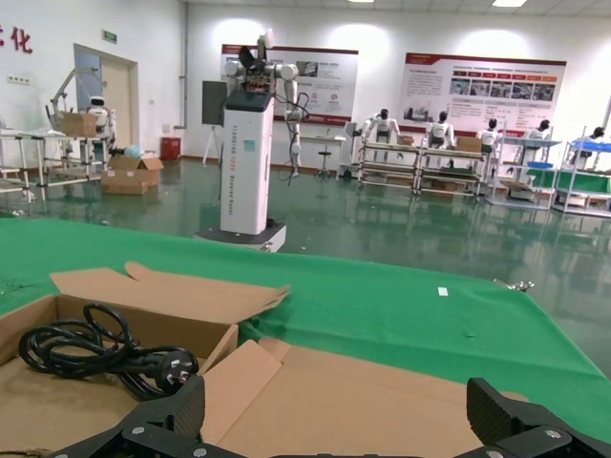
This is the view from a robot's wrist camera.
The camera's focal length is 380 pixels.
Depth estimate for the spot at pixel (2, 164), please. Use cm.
437

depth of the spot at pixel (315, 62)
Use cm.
639

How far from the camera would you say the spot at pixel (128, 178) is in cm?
480

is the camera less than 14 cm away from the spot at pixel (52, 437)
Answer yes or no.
no

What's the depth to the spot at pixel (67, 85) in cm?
515

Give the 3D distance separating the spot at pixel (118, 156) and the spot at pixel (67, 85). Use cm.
140

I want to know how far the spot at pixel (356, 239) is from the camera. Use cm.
365

